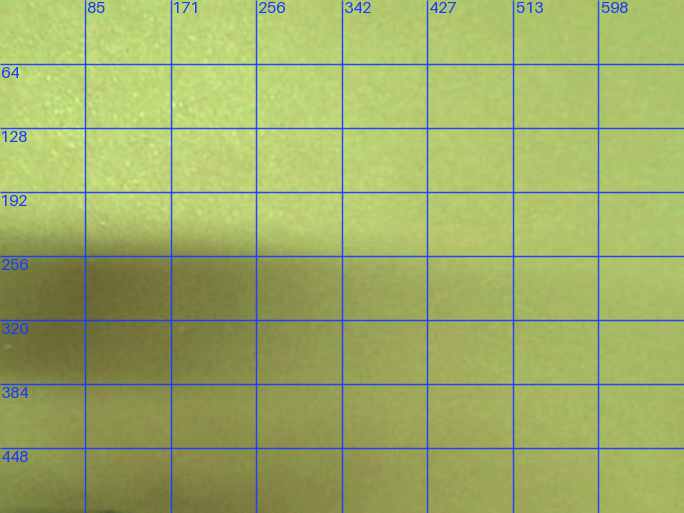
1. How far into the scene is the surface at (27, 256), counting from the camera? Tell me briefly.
Looks like 0.189 m.
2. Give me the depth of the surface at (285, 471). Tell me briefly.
Approximately 0.204 m.
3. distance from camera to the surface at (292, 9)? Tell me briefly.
About 0.199 m from the camera.
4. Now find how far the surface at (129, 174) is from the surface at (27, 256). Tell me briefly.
About 0.030 m.
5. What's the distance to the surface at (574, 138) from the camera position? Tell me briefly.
Looks like 0.215 m.
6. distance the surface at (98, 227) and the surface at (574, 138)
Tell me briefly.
About 0.113 m.
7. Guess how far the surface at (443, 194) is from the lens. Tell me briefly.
Roughly 0.209 m.
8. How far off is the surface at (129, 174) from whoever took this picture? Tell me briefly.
Close to 0.193 m.
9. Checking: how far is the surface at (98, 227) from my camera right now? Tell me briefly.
Close to 0.192 m.
